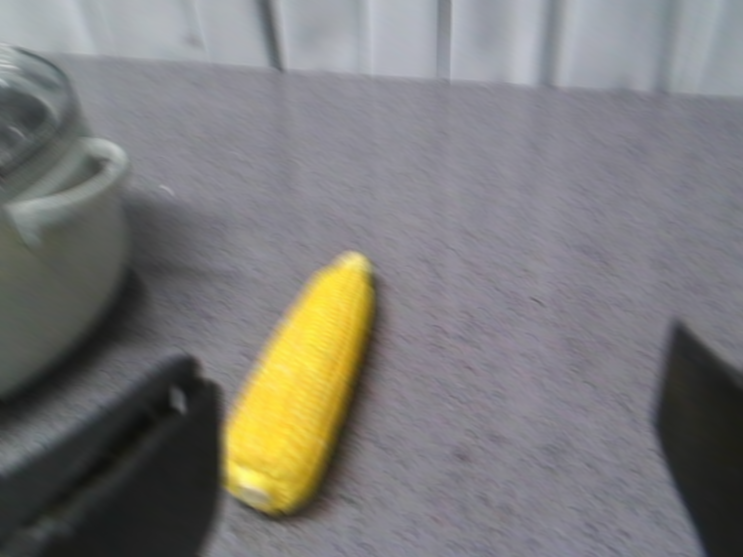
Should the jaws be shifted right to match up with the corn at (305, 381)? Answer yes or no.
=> No.
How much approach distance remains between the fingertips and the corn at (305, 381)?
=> 192 mm.
